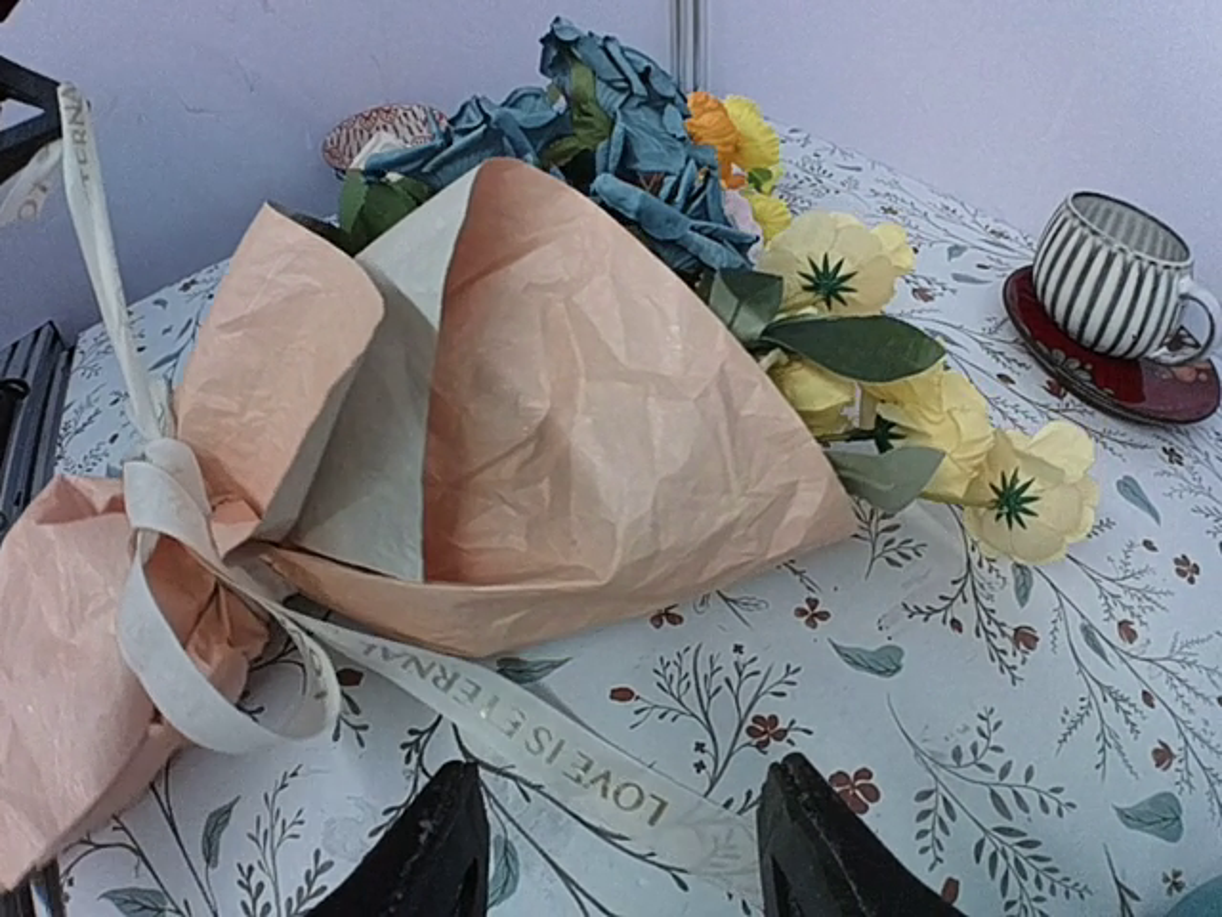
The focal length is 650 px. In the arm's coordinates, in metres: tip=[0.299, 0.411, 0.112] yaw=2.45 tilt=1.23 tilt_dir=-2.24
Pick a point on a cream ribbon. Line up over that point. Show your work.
Cream ribbon: pixel (524, 734)
Where the gripper would land: (641, 877)
Offset right in the picture ≈ -0.037 m
Offset up in the picture ≈ 0.048 m
Picture right, in the arm's axes = (cos(yaw), sin(yaw)) = (cos(2.45), sin(2.45)) = (-0.770, 0.638)
Picture up, in the arm's axes = (-sin(yaw), cos(yaw)) = (-0.638, -0.770)
Move = offset right × picture right + offset up × picture up = -0.037 × (-0.770, 0.638) + 0.048 × (-0.638, -0.770) = (-0.002, -0.061) m
Goal = tip + move = (0.299, 0.411) + (-0.002, -0.061) = (0.297, 0.350) m
Distance to move = √((-0.002)² + (-0.061)²) = 0.061 m
Lined up already (within 0.02 m)? 0.061 ≥ 0.02, so no
